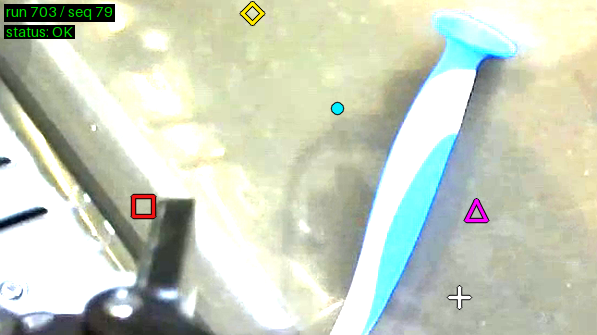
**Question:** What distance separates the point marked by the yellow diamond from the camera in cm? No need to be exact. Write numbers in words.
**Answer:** thirty-six centimetres

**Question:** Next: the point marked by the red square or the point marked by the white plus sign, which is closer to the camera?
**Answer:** the point marked by the white plus sign

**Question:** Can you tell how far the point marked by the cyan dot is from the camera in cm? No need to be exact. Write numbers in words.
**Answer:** thirty-four centimetres

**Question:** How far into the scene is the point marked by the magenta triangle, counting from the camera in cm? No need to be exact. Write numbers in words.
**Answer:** thirty-two centimetres

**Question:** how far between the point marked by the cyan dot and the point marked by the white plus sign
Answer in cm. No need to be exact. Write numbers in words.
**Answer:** nine centimetres

